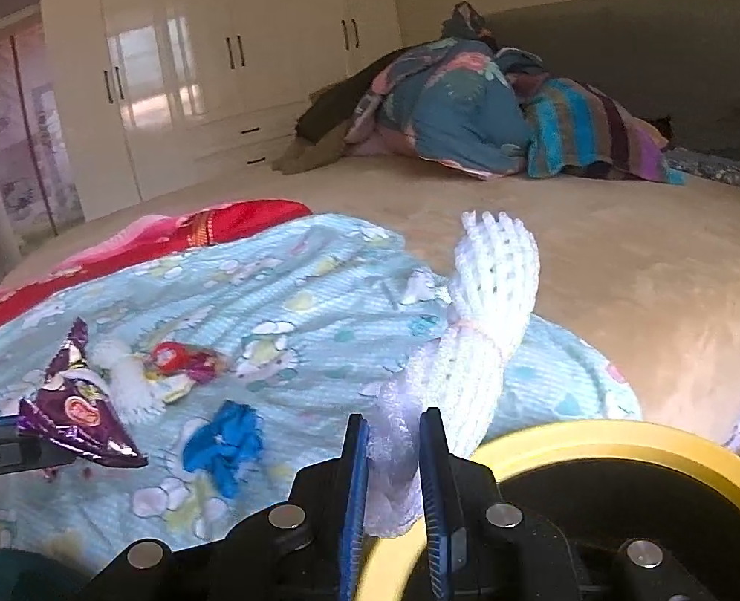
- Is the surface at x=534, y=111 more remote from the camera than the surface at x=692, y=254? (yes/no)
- Yes.
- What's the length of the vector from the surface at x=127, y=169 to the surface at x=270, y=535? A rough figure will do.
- Close to 2990mm.
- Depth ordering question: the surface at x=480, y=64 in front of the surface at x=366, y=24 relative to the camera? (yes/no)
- Yes.
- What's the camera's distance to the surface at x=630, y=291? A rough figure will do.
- Roughly 494mm from the viewpoint.
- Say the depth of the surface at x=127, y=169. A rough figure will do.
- Depth: 2504mm.
